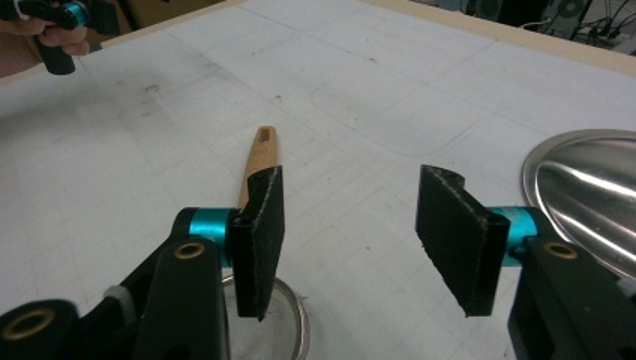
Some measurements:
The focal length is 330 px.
[request] What's the camera's distance to the spot at x=441, y=26?
[reply] Its depth is about 0.410 m.
[request] What is the range offset of the spot at x=405, y=21 behind the spot at x=596, y=171?
[reply] 0.221 m more distance.
[request] Point to the strainer handle. It may not be in the frame, in which case answer "unknown".
[reply] x=258, y=158
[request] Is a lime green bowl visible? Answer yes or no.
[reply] No.
